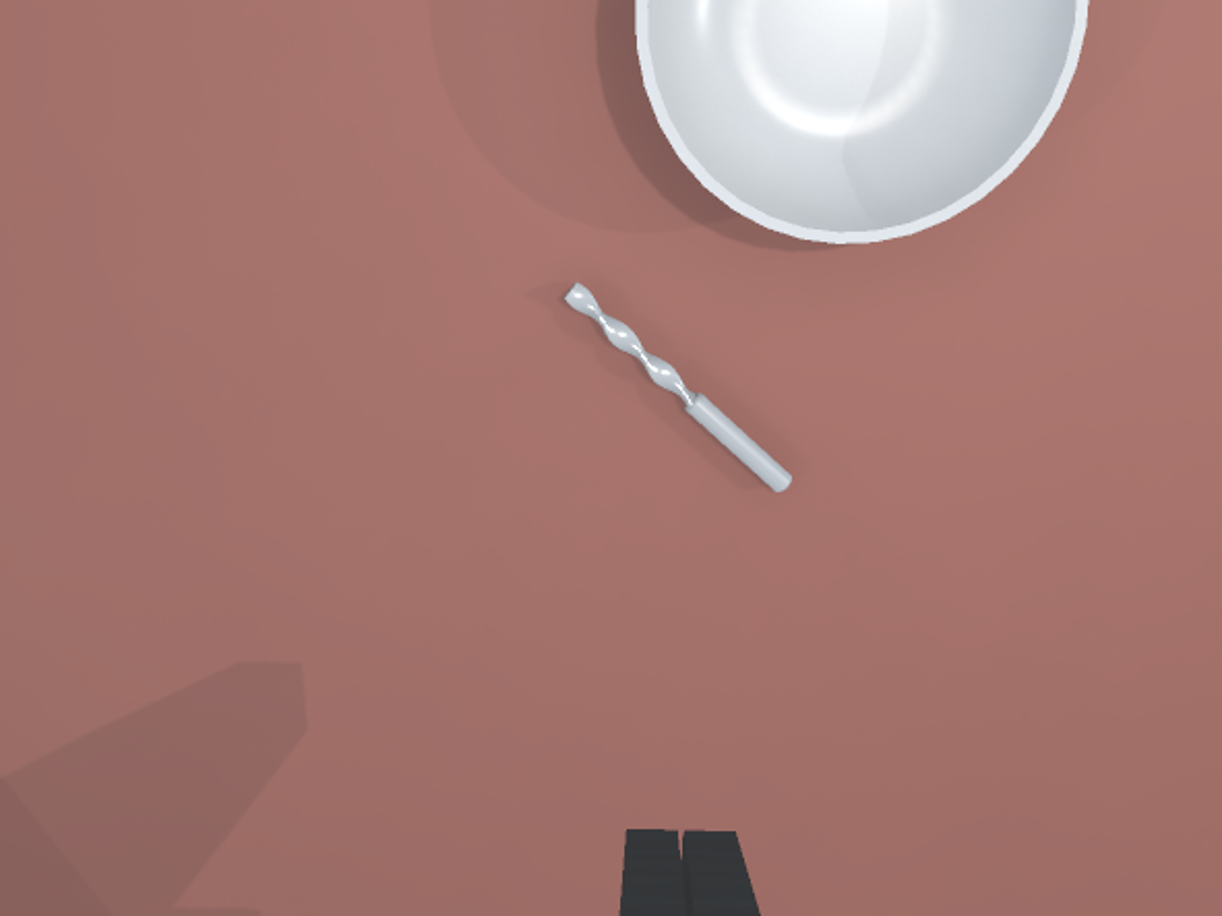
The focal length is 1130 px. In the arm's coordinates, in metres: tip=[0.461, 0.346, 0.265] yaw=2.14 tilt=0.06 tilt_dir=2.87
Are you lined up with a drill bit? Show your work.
Drill bit: pixel (691, 400)
Spot straight below the gripper: (614, 411)
Gap right in the picture ≈ 0.022 m
Gap up in the picture ≈ 0.005 m
Picture right, in the arm's axes = (cos(yaw), sin(yaw)) = (cos(2.14), sin(2.14)) = (-0.539, 0.842)
Picture up, in the arm's axes = (-sin(yaw), cos(yaw)) = (-0.842, -0.539)
Move = gap right × picture right + gap up × picture up = 0.022 × (-0.539, 0.842) + 0.005 × (-0.842, -0.539) = (-0.016, 0.016) m
Goal = tip + move = (0.461, 0.346) + (-0.016, 0.016) = (0.445, 0.362) m
Length of the move = √((-0.016)² + 0.016²) = 0.023 m
Lined up (within 0.02 m)? 0.023 ≥ 0.02, so no
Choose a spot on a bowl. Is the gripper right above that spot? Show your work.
Bowl: pixel (859, 63)
Spot straight below the gripper: (614, 411)
Gap right in the picture ≈ 0.063 m
Gap up in the picture ≈ 0.099 m
Picture right, in the arm's axes = (cos(yaw), sin(yaw)) = (cos(2.14), sin(2.14)) = (-0.539, 0.842)
Picture up, in the arm's axes = (-sin(yaw), cos(yaw)) = (-0.842, -0.539)
Move = gap right × picture right + gap up × picture up = 0.063 × (-0.539, 0.842) + 0.099 × (-0.842, -0.539) = (-0.117, 0.000) m
Goal = tip + move = (0.461, 0.346) + (-0.117, 0.000) = (0.344, 0.346) m
Length of the move = √((-0.117)² + 0.000²) = 0.117 m
Lined up (within 0.02 m)? 0.117 ≥ 0.02, so no
